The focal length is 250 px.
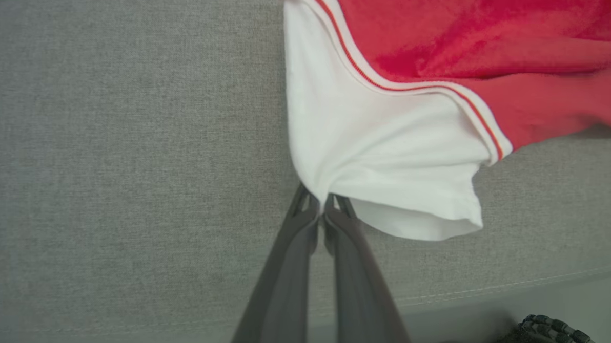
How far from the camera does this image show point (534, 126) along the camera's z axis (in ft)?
0.47

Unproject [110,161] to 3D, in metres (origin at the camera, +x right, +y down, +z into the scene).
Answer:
(-0.114, -0.006, 0.146)

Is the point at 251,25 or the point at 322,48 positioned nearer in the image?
the point at 322,48

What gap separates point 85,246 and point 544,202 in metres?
0.31

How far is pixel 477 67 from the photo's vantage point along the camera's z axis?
150 mm

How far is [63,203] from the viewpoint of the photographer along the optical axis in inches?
5.63

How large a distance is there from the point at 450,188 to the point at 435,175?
1.2 centimetres

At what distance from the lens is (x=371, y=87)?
13.7 cm

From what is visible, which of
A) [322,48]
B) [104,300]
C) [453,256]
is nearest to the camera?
[322,48]

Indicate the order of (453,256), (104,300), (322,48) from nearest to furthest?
(322,48) < (104,300) < (453,256)

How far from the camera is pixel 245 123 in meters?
0.15

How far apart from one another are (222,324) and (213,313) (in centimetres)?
1.0

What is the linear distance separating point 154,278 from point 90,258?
38mm

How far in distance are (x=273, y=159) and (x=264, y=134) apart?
1.7 centimetres

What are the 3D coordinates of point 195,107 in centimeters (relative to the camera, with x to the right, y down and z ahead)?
(-6.6, -3.9, 15.2)

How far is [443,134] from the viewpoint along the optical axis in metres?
0.13

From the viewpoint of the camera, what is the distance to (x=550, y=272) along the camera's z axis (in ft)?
0.60

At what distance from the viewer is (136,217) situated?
146mm

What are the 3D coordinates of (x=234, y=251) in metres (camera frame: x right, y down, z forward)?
(-0.043, 0.048, 0.153)

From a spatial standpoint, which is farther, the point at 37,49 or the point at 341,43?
the point at 37,49

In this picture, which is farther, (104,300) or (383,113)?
(104,300)

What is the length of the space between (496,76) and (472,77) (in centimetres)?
1.7

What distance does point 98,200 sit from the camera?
145mm
